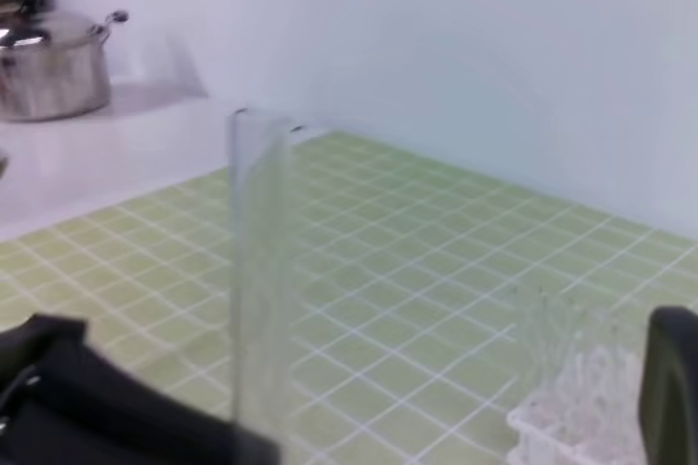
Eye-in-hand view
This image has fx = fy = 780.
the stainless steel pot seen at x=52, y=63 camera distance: 128.2 cm
